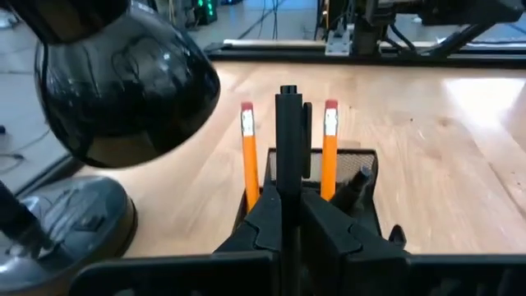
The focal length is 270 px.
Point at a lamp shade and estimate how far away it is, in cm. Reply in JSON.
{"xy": [124, 78], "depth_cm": 16.2}
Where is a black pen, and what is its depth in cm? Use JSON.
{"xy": [287, 140], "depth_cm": 10.3}
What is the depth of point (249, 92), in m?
0.488
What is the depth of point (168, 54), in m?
0.177
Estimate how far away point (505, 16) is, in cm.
22.6
